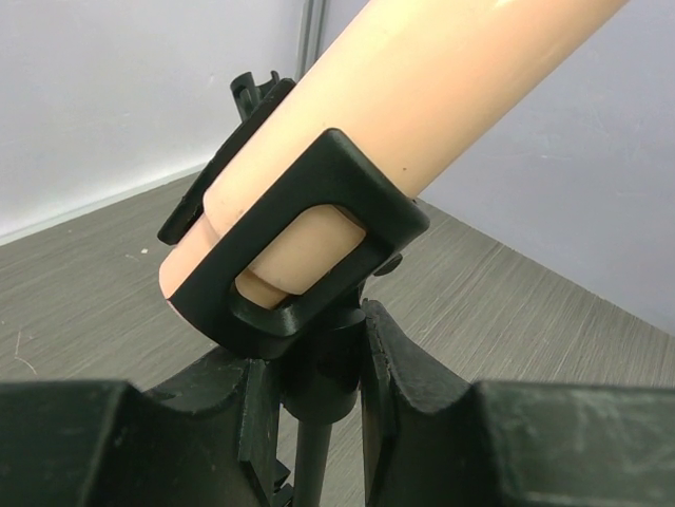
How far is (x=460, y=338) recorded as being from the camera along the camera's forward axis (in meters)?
0.516

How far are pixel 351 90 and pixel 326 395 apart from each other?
0.081 meters

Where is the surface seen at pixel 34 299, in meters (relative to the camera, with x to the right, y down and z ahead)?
(-0.308, 0.047, 0.452)

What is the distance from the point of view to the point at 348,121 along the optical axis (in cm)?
8.3

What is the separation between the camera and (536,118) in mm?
609

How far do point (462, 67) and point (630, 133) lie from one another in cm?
58.7

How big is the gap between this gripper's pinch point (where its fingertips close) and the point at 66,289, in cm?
42.4

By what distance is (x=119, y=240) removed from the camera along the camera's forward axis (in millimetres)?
538

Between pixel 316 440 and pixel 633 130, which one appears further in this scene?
pixel 633 130

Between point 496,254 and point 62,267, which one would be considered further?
point 496,254

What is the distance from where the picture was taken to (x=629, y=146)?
557 millimetres

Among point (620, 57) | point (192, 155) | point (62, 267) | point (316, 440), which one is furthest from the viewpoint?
point (192, 155)

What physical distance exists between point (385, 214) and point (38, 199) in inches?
23.49

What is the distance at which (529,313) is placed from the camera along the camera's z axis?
0.569 metres

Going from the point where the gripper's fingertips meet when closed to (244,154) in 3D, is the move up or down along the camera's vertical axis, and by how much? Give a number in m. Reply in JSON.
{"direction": "up", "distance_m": 0.039}

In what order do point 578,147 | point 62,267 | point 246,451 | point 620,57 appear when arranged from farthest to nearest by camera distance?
point 578,147
point 620,57
point 62,267
point 246,451

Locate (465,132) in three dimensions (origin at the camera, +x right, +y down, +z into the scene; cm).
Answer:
(2.4, -2.2, 8.5)

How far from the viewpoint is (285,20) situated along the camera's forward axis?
71.9 cm

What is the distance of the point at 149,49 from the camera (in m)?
0.564

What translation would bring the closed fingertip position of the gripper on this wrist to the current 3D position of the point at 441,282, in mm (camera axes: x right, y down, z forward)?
(138, 18, 435)

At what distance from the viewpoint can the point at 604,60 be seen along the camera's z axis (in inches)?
21.11

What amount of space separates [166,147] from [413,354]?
646 mm

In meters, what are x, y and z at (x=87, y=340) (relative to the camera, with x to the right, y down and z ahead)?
(-0.239, 0.083, 0.426)

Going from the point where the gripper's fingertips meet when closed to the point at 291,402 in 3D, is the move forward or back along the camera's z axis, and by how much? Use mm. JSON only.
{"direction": "back", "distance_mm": 22}

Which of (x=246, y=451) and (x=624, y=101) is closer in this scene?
(x=246, y=451)

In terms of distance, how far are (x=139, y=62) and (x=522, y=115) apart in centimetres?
50.3

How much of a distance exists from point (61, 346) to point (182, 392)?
0.419 metres
